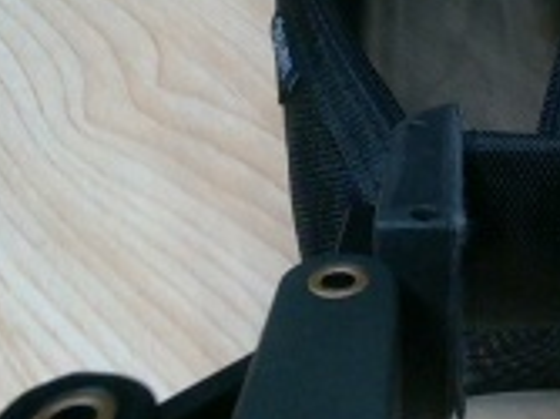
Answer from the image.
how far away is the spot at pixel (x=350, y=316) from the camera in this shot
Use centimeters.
Around 7.0 centimeters
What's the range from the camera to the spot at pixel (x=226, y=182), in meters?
Around 0.219 meters
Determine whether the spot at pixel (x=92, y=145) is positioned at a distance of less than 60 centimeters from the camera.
Yes
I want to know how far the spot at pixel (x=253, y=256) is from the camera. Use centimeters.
Around 19.9 centimeters
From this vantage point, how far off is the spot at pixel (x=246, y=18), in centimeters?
Around 27.3 centimeters
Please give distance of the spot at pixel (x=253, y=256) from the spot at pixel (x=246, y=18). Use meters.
Around 0.111 meters
